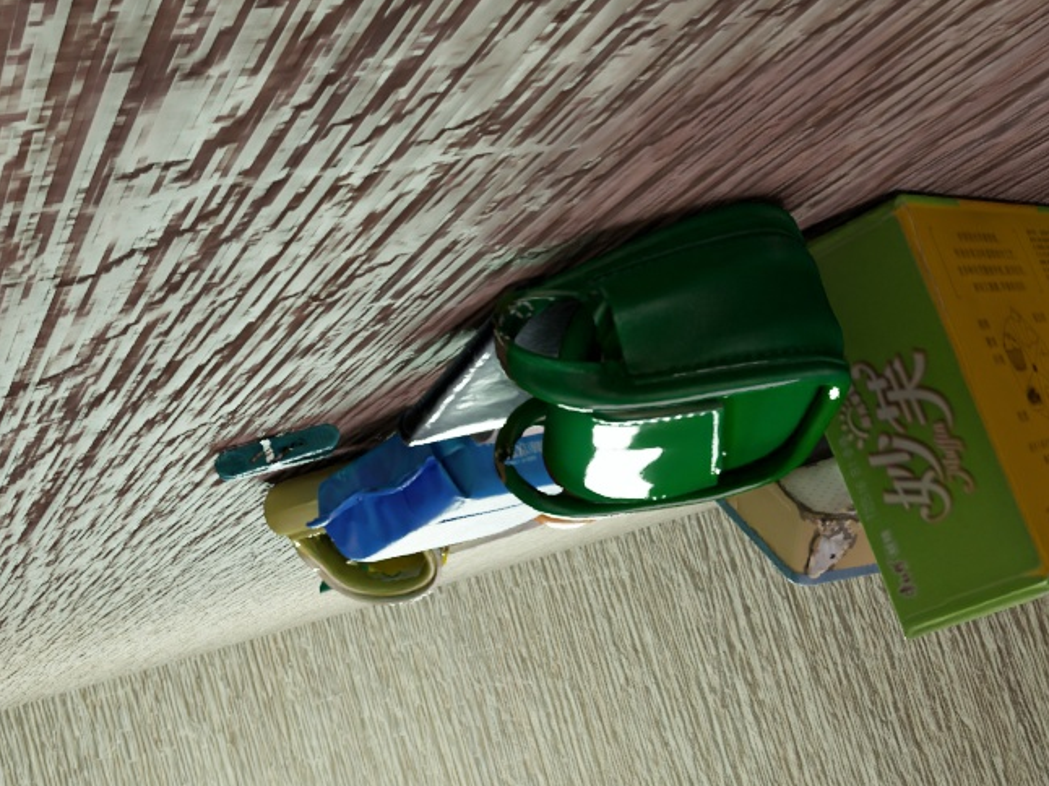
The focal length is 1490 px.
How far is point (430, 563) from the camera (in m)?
1.028
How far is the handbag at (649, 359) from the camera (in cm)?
52.3
